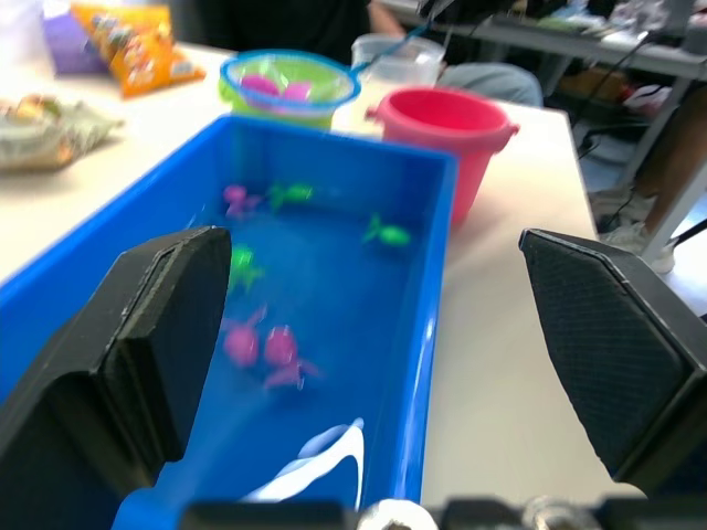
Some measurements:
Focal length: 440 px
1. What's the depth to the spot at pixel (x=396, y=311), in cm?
27.6 cm, roughly.
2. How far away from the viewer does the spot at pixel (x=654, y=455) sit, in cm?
About 6.1 cm from the camera.
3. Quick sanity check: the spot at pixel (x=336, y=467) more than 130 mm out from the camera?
Yes
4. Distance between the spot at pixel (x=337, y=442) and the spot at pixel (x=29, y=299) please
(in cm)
Just about 15.4 cm.
